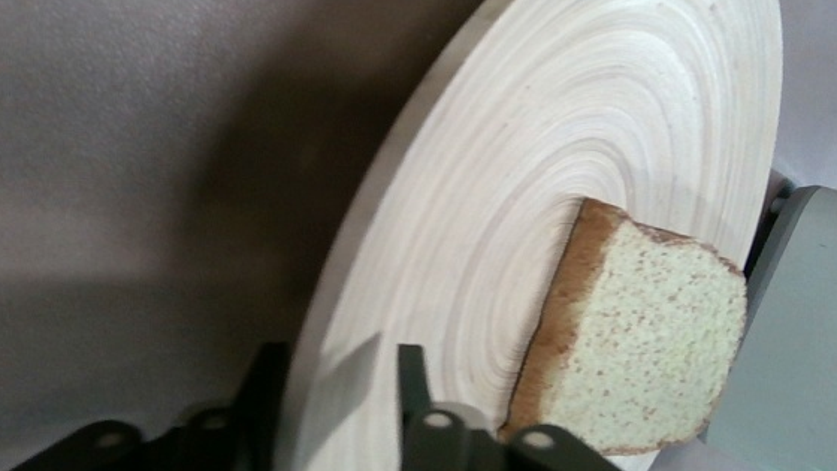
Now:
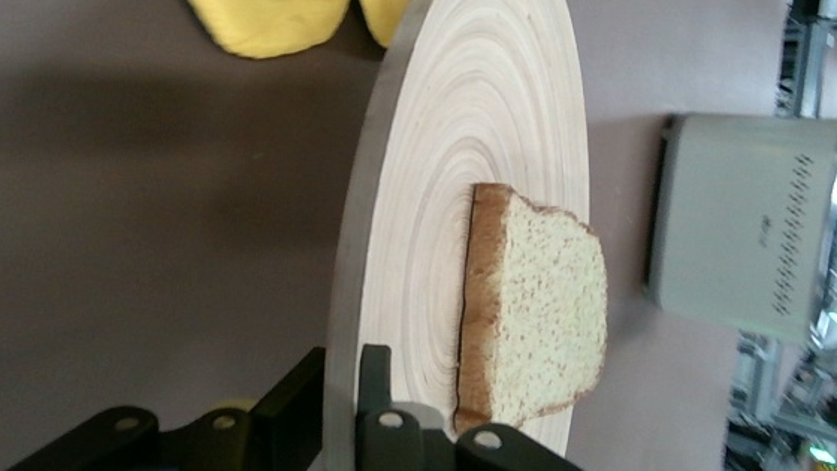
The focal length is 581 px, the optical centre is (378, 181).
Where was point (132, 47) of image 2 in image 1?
out of view
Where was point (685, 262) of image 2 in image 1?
[764, 382]
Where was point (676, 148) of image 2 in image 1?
[789, 227]
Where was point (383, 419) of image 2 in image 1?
on the gripper
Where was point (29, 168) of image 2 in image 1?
out of view
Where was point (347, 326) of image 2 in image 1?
moved
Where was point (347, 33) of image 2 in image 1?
out of view
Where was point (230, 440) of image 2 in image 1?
on the gripper
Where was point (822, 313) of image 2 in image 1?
out of view
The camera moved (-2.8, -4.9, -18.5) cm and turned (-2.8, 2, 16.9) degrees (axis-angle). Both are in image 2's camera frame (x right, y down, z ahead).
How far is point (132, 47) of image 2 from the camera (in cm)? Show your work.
Match in image 1: out of view, so can't triangulate
Estimated depth ≈ 22.1 cm
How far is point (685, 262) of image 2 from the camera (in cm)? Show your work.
Match in image 1: (764, 382)
Lens distortion: small
Without the rotation = (764, 382) rotated by (2.8, -2, -16.9) degrees = (768, 234)
Parallax in x = 768 − 685 = 83 px
Pixels from centre = 768 − 378 = 390 px
Depth = (focal length × move right − pixels from centre × move ahead) ÷ parallax = (581 × (-2.8) − 390 × (-18.5)) ÷ 83 = (-1626.8 − (-7215)) ÷ 83 = 5588.2 ÷ 83 = 67.3 cm
